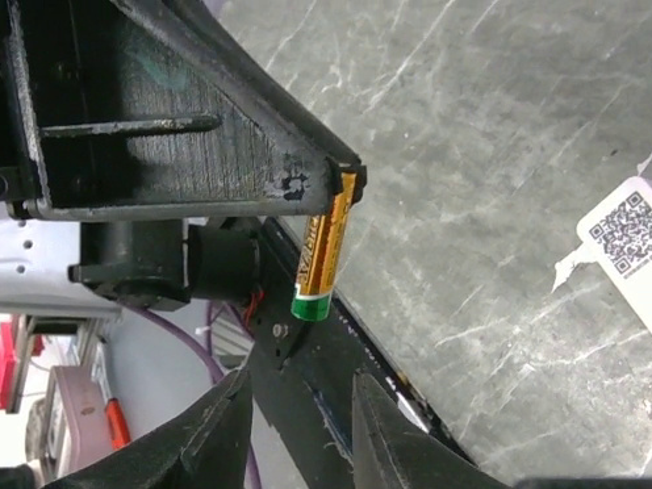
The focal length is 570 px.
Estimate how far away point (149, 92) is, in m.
0.149
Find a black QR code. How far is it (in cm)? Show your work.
Location: (634, 235)
Edge pixels: (612, 211), (651, 259)
Size in the image = √((651 - 612)² + (259 - 211)²) = 62 px
Physical size ≈ 2.6 cm
Depth = focal length · physical size / size in the image = 570 · 2.6 / 62 = 23.9 cm
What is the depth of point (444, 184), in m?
0.346
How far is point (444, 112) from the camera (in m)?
0.349
